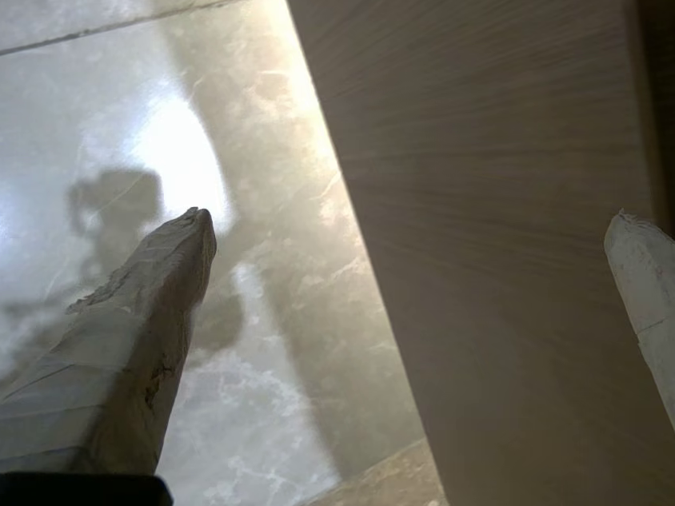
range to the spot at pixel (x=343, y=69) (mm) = 298
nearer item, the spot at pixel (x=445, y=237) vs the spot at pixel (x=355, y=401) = spot at pixel (x=445, y=237)
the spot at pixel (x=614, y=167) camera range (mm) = 143
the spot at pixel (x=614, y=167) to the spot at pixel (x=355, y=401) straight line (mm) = 560
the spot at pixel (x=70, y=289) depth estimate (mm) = 540
